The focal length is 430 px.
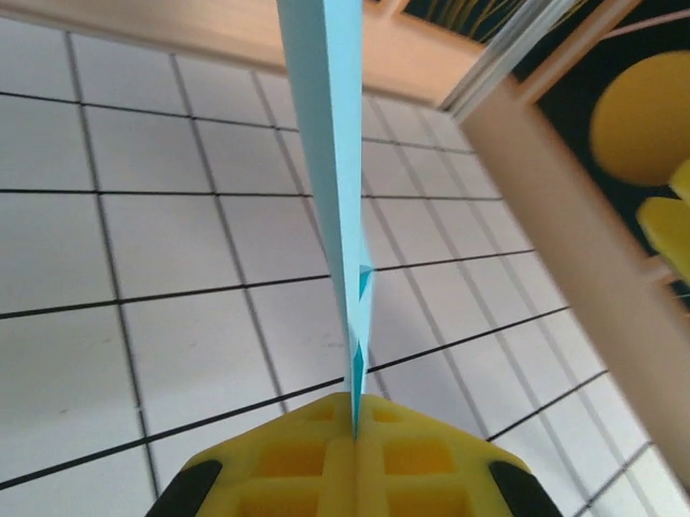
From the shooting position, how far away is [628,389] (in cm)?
62.2

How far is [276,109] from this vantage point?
522 mm

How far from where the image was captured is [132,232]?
0.343 metres

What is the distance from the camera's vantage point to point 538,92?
2.330ft

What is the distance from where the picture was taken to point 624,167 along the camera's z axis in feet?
2.039

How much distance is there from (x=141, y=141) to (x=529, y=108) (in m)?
0.622

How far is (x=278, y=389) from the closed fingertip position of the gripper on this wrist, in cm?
25.9

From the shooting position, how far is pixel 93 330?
29.1cm

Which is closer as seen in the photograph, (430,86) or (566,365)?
(566,365)

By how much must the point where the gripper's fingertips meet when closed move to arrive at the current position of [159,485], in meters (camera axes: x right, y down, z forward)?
(-0.116, 0.106, 0.170)

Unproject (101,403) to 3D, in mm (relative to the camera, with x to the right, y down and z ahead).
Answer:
(-155, 91, 271)

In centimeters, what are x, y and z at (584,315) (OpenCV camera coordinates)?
(38.2, 8.6, 67.0)

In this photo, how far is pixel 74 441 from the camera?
0.254 meters

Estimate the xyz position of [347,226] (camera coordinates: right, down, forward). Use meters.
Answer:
(0.001, -0.006, 0.074)

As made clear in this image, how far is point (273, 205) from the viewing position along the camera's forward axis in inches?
17.22

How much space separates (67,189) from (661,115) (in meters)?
0.721

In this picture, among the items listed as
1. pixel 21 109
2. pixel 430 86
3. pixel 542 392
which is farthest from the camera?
pixel 430 86

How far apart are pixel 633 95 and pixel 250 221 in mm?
582

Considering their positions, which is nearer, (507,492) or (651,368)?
(507,492)

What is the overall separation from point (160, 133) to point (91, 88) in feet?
0.235

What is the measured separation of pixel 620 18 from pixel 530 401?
1.853ft

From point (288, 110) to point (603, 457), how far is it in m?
0.566

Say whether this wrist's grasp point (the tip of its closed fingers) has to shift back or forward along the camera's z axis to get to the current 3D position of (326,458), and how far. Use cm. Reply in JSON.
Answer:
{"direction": "back", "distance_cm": 2.7}

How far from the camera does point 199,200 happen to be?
39.3 centimetres

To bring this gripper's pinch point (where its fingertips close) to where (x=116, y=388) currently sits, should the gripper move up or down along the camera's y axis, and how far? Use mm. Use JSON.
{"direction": "down", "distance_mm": 50}

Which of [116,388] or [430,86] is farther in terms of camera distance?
[430,86]

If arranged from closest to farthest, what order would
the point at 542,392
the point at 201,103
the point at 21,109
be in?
the point at 21,109, the point at 201,103, the point at 542,392
